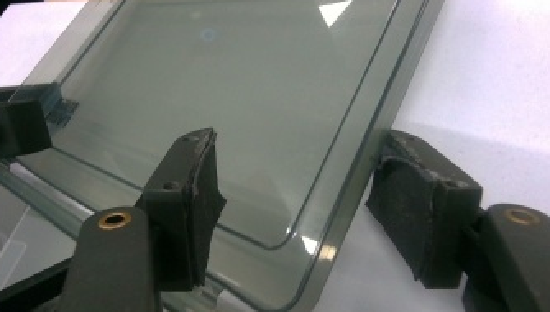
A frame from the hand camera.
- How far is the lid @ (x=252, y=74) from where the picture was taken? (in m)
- Roughly 0.151 m.
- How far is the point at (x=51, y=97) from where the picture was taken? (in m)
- Roughly 0.208 m.
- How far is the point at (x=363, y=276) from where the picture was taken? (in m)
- Roughly 0.103 m.
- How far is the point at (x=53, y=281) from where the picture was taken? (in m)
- Roughly 0.063 m.
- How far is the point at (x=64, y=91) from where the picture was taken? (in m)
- Roughly 0.223 m.
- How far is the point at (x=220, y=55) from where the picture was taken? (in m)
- Roughly 0.169 m.
